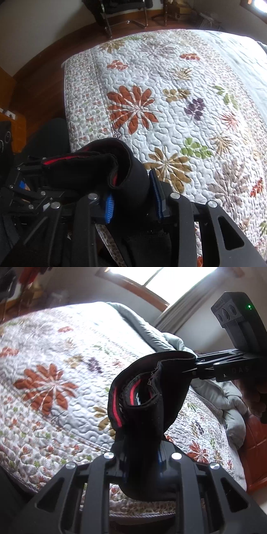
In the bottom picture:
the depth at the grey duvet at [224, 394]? 92.1 cm
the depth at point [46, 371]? 28.7 cm
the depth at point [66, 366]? 34.5 cm
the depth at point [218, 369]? 10.3 cm
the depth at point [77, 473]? 6.5 cm
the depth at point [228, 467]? 54.6 cm
